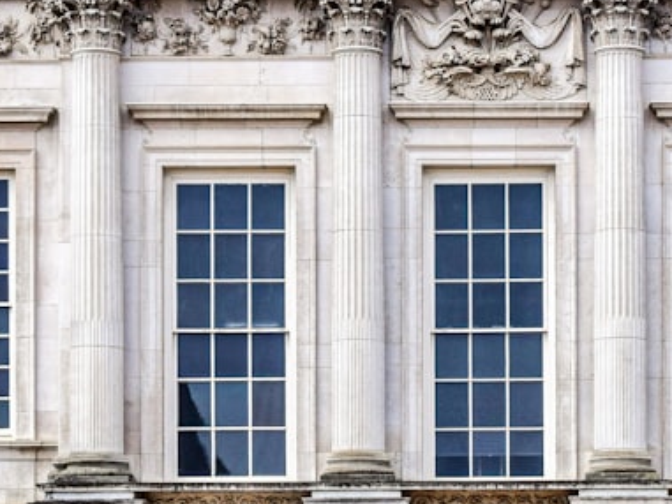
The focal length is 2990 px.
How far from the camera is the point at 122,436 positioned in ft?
144

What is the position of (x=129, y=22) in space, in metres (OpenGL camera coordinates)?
(-3.04, 3.40, -44.30)

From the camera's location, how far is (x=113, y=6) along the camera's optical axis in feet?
144

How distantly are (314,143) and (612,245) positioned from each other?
4.70m

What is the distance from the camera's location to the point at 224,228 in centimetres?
4453

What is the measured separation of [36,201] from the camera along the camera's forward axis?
44748 mm

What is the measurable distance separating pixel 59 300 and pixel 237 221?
9.44ft

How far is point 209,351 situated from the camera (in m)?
44.4

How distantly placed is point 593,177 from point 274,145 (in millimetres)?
4750

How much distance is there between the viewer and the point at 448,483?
142 feet

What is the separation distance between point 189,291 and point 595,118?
6.53 meters

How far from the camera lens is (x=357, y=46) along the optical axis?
43.8 meters

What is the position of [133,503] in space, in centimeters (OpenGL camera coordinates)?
(-291, -361, -4321)

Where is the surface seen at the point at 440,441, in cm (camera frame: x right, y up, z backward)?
(154, -280, -4415)

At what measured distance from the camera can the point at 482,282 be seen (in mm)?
44271

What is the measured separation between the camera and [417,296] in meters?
44.2

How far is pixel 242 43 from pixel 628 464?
8.44 metres

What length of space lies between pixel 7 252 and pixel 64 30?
342 centimetres
